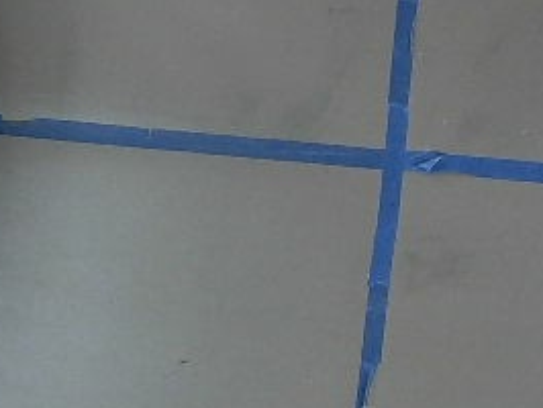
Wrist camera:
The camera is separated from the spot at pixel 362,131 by 45.2 cm.
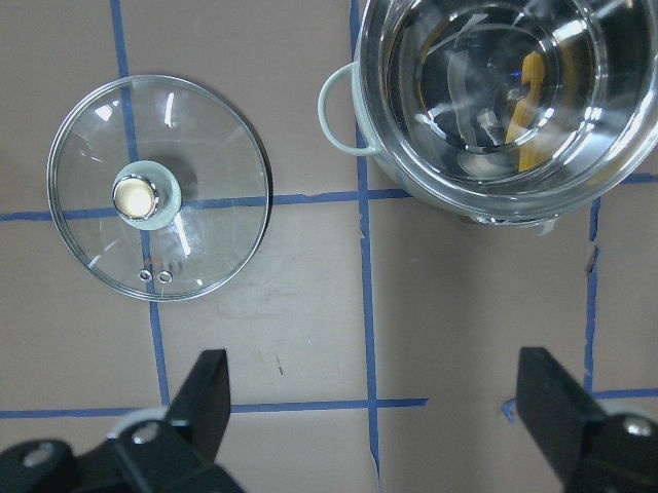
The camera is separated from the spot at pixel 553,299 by 51.5 cm.
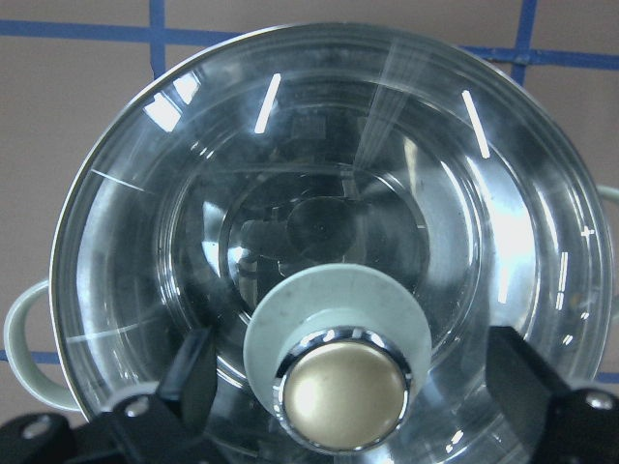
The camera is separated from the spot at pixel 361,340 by 13.4 cm.
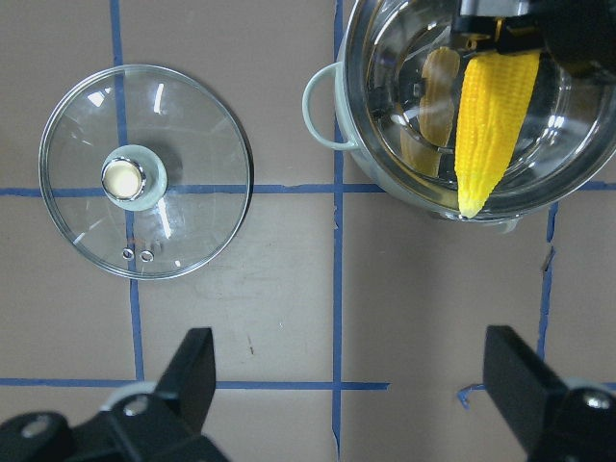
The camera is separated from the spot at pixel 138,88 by 49.0 cm.
